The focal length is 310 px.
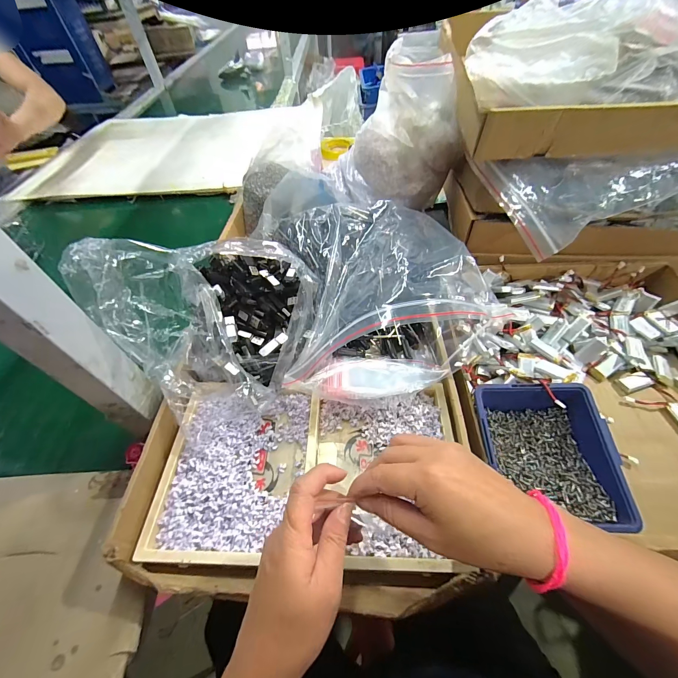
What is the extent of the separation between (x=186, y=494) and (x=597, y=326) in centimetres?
56.5

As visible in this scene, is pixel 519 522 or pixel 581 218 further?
pixel 581 218

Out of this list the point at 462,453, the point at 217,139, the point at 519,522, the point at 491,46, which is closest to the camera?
the point at 519,522

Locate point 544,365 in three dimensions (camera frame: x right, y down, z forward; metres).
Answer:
(0.260, 0.033, 0.394)

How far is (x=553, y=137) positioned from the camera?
38.4 centimetres

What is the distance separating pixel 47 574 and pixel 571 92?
2.681 ft

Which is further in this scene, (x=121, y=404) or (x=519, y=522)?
(x=121, y=404)

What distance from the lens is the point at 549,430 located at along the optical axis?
35.2 cm

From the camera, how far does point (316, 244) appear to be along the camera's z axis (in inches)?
18.54

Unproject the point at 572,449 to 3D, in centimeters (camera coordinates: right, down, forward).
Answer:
(25.3, 12.0, 33.7)

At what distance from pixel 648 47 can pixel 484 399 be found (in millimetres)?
441

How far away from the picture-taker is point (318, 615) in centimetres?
19.1

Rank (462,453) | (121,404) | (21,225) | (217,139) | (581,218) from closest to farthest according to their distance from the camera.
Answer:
(462,453) < (121,404) < (581,218) < (21,225) < (217,139)

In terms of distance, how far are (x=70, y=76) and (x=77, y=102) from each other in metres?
0.112

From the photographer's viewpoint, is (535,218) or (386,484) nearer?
(386,484)

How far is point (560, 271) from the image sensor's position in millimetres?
484

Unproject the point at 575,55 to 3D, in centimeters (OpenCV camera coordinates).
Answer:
(29.1, -34.8, 38.3)

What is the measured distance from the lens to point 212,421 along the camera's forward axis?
0.385 m

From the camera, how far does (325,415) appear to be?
394mm

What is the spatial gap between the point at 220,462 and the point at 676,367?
59.8 cm

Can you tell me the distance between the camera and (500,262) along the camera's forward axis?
48.1 centimetres

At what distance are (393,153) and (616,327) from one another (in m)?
0.425

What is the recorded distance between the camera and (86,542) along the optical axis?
1.120ft
